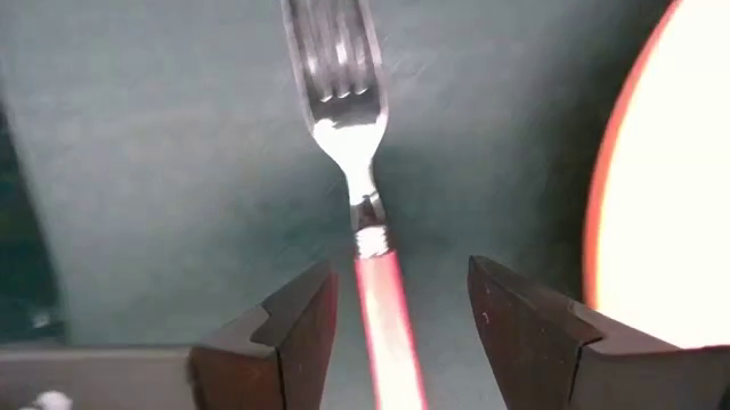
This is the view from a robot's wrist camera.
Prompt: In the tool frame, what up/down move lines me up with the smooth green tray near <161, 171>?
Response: The gripper should go 2.3 cm up.

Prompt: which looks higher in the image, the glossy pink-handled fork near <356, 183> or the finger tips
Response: The glossy pink-handled fork near <356, 183> is higher in the image.

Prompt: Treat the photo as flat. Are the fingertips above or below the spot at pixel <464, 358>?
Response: In the photo, the fingertips are above the spot at pixel <464, 358>.

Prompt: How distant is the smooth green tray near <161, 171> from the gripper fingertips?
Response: About 9.2 cm straight-line.

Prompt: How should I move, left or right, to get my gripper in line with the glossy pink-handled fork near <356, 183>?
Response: My answer: left.

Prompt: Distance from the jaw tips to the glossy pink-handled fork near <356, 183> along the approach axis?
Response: Around 2.8 cm forward.

